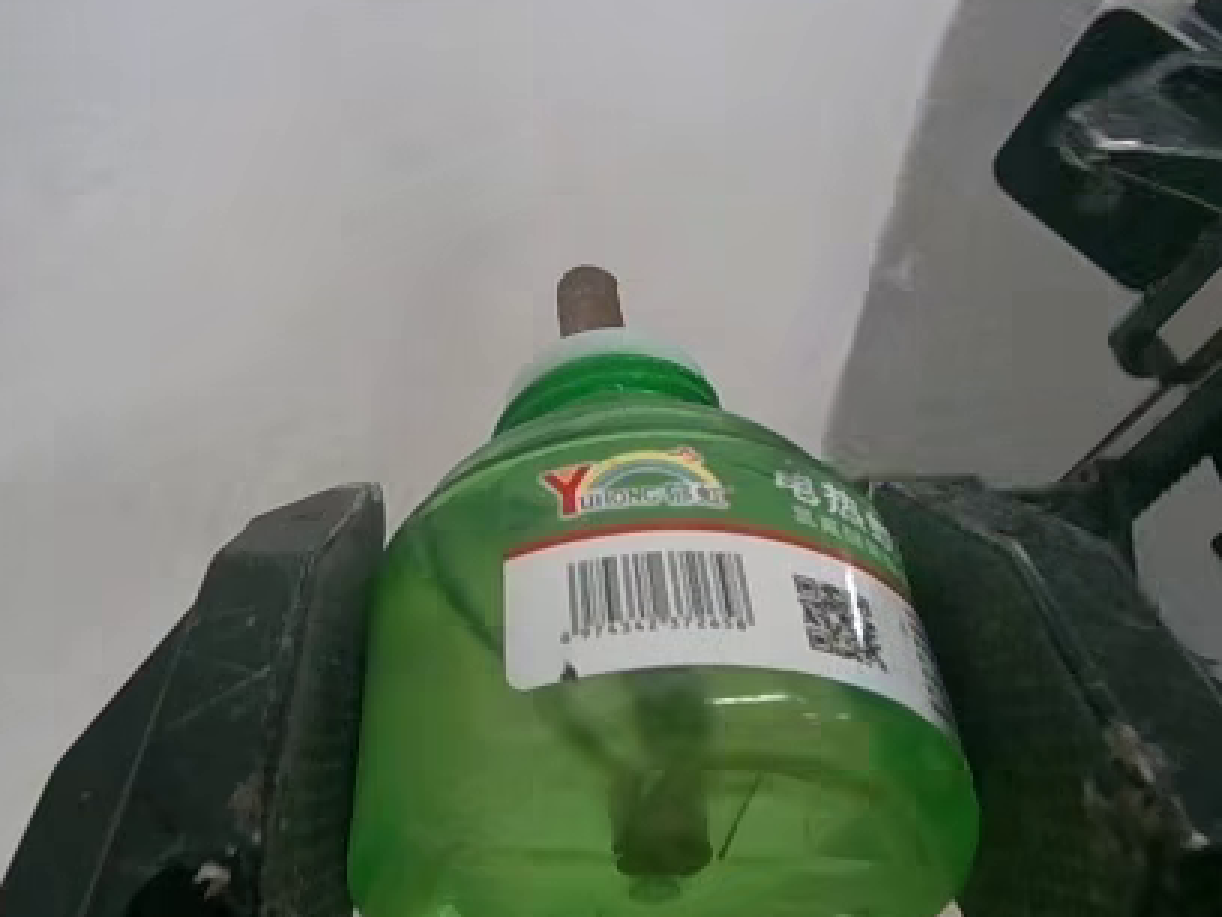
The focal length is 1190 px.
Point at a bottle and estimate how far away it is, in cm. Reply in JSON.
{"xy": [669, 780], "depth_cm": 6.6}
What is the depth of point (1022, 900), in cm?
7.0
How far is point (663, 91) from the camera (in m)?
0.338
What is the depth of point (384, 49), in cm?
23.3
